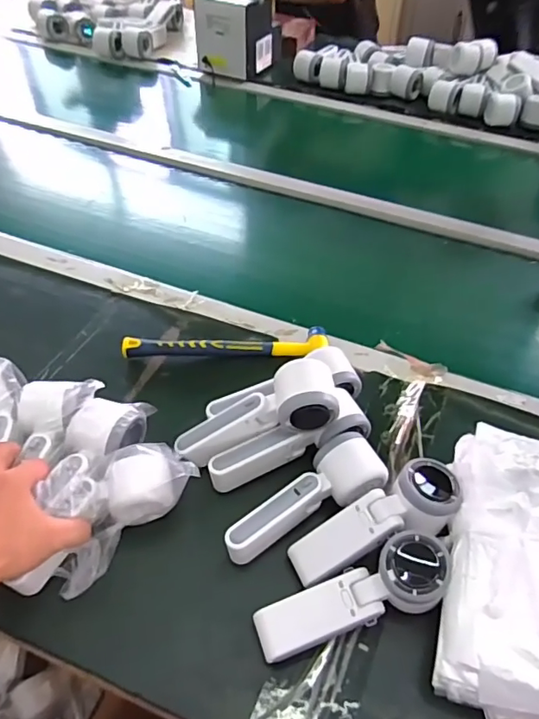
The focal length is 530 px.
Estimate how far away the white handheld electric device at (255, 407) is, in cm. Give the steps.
Endpoints: (178, 436), (334, 385)
Actual size ≈ 16.1 cm
Size in pixels = √((334 − 178)² + (436 − 385)²) = 164 px
Depth = focal length × actual size / size in pixels = 530 × 16.1 / 164 = 52.0 cm
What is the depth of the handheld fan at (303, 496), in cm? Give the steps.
Endpoints: (224, 539), (377, 454)
Actual size ≈ 16.6 cm
Size in pixels = √((377 − 224)² + (539 − 454)²) = 175 px
Depth = focal length × actual size / size in pixels = 530 × 16.6 / 175 = 50.3 cm
